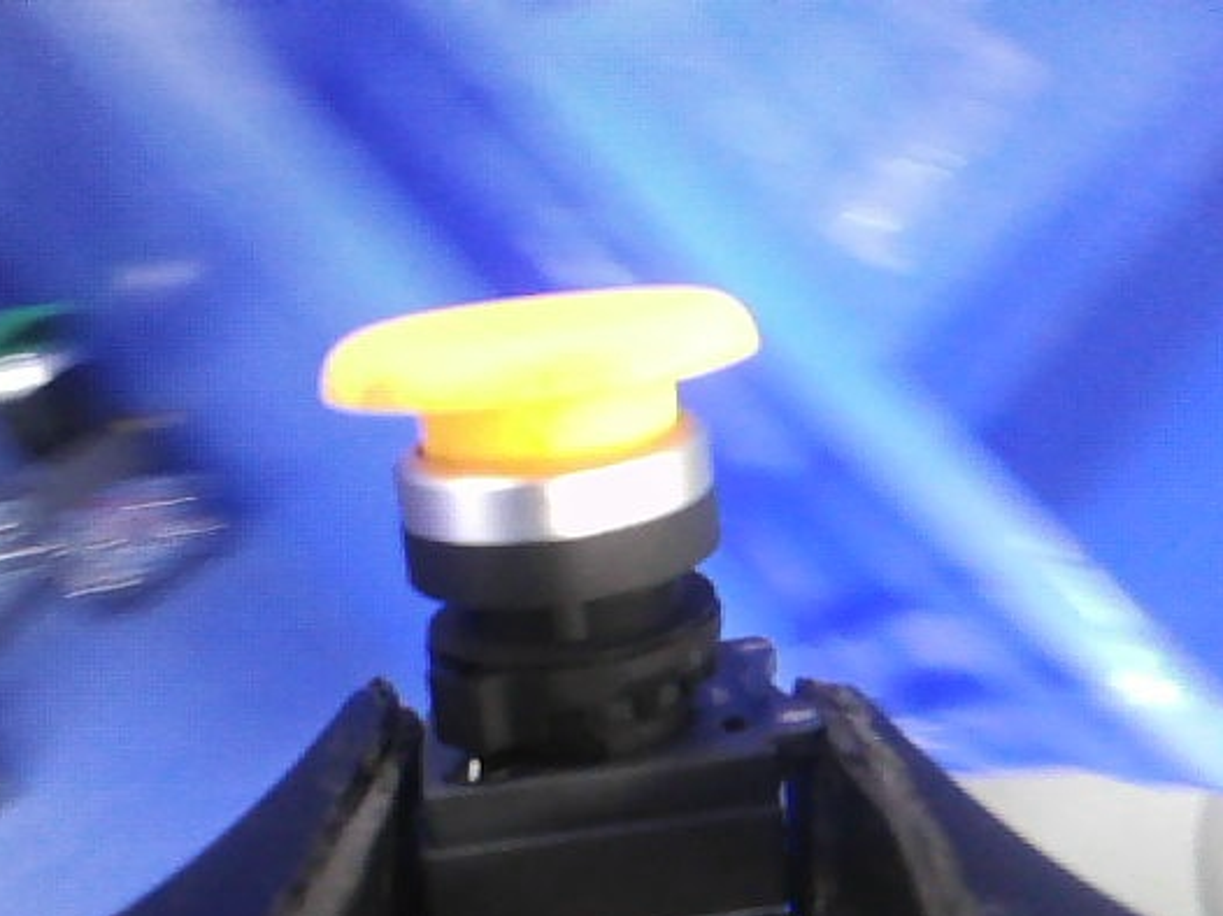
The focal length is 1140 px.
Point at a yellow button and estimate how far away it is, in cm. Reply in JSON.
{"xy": [545, 382], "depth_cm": 9.3}
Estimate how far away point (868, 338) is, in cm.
41.1
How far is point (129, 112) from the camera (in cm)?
20.4
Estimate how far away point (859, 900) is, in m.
0.09
